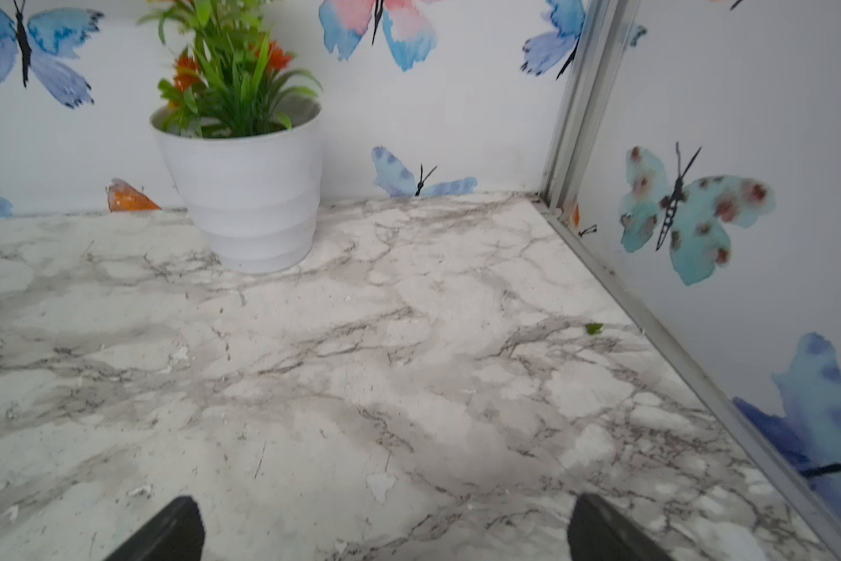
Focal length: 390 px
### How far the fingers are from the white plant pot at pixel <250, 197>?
About 0.242 m.

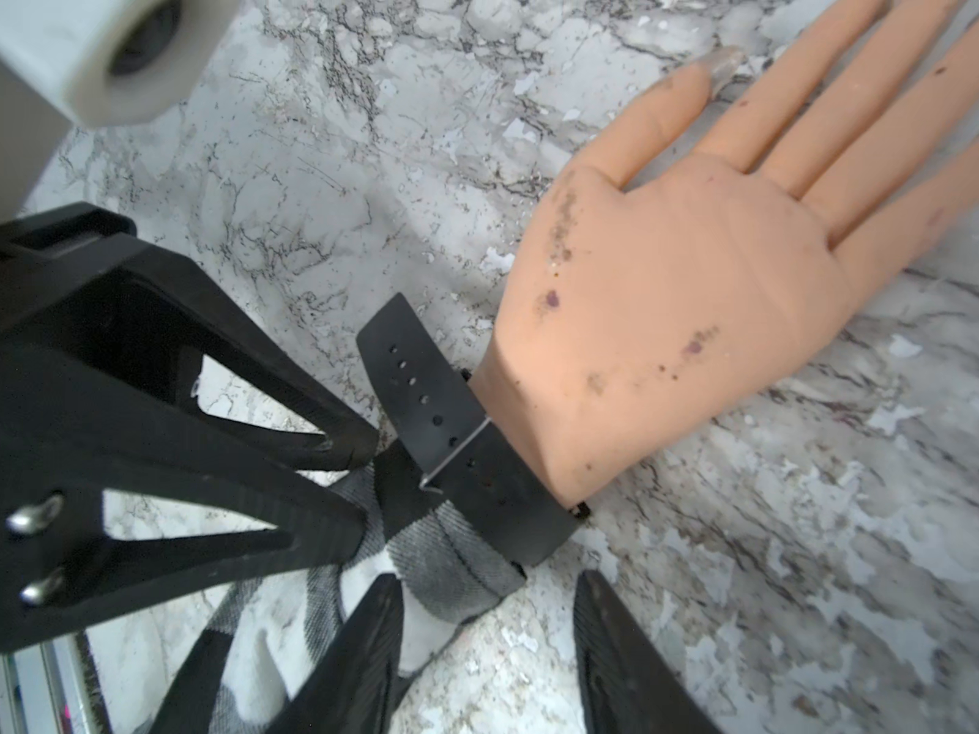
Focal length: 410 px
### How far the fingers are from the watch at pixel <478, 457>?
About 0.030 m.

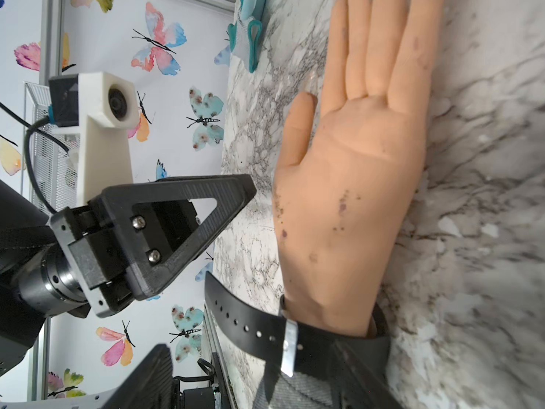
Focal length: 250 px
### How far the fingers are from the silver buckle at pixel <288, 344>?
About 0.024 m.

